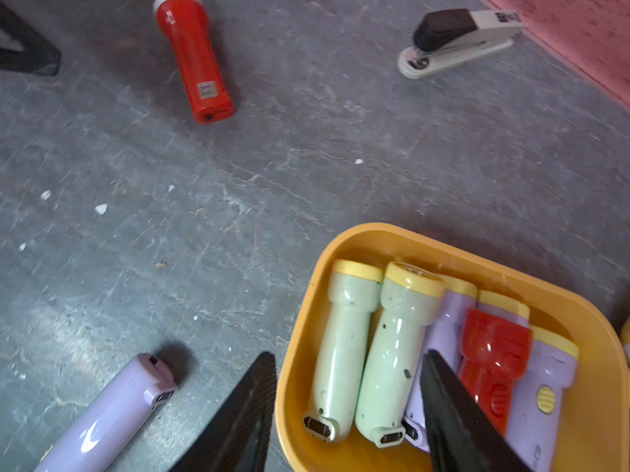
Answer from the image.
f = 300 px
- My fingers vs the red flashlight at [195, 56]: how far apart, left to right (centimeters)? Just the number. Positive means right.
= -14.4
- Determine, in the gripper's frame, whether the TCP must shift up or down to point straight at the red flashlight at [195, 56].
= up
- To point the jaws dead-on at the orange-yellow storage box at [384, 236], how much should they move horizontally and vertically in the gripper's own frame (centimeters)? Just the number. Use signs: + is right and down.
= [+3.0, +3.9]
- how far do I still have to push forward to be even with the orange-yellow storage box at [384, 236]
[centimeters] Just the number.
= 13.6
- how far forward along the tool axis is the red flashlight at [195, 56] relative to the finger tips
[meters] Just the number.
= 0.249
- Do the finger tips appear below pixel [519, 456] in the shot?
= no
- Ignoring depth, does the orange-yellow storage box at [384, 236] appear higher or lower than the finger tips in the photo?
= higher
